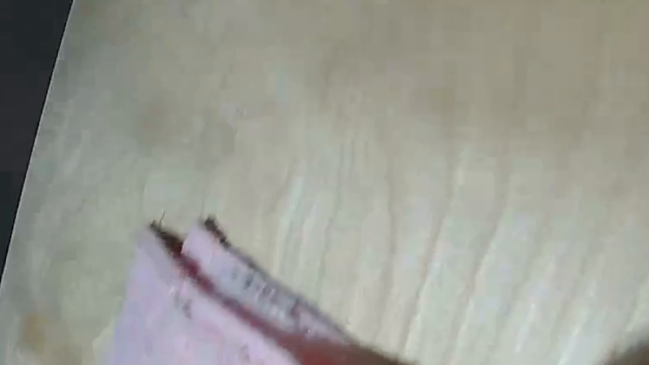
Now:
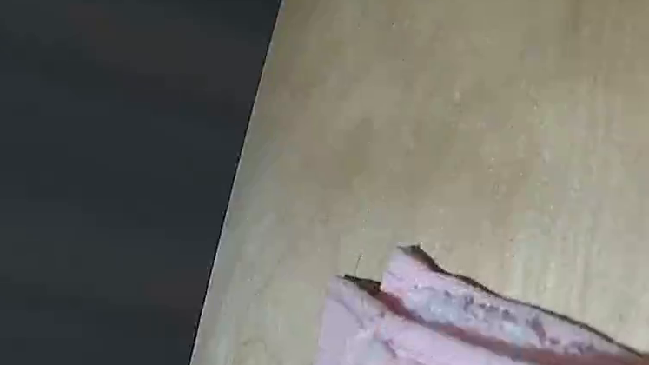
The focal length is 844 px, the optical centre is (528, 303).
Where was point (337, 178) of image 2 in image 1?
[141, 132]
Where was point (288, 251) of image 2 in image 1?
[99, 182]
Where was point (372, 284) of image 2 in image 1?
[175, 242]
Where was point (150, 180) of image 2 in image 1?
out of view
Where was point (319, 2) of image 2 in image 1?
out of view
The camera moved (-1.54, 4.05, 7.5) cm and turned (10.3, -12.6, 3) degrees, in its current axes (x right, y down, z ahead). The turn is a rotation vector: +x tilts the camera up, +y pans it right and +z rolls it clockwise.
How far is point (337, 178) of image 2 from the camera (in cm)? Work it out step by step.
In image 1: (141, 132)
Lens distortion: too large to triangulate
Estimated depth: about 27.0 cm
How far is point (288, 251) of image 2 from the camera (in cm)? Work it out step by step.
In image 1: (99, 182)
Lens distortion: too large to triangulate
Estimated depth: about 29.5 cm
